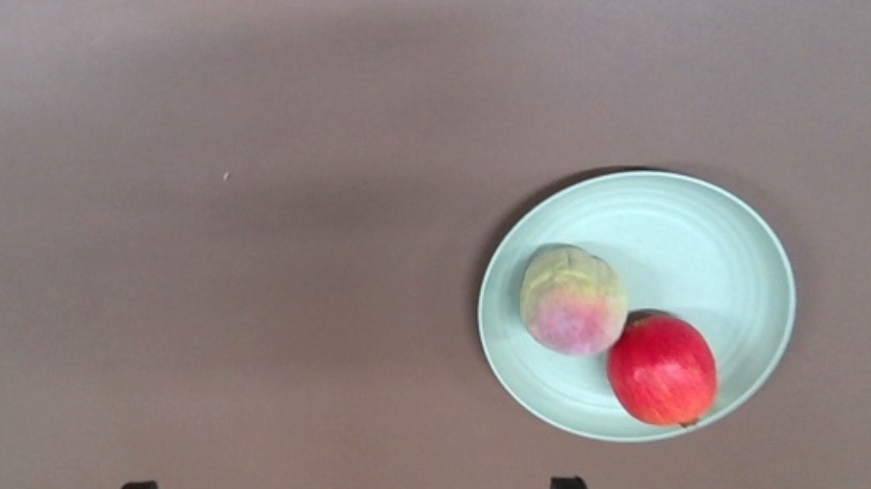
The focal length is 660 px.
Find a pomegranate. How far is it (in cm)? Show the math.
Pixel: (662, 368)
Edges: (663, 314), (663, 425)
Size in the image = 425 - 314 = 111 px
Physical size ~ 8.0 cm
Distance from the camera = focal length * physical size / size in the image = 660 * 8.0 / 111 = 47.6 cm
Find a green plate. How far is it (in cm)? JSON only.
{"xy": [703, 256], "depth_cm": 48.4}
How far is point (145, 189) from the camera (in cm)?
53.9
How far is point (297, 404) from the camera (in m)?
0.600
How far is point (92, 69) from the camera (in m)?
0.506
